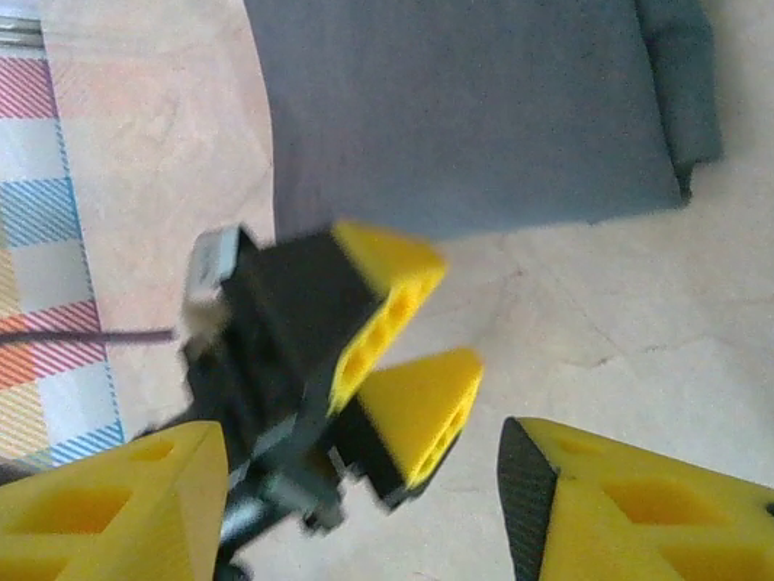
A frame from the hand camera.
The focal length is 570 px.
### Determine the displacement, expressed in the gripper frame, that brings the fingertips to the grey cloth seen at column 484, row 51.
right by 5.4 cm / up by 3.5 cm / forward by 18.8 cm

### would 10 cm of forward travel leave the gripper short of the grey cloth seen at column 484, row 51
yes

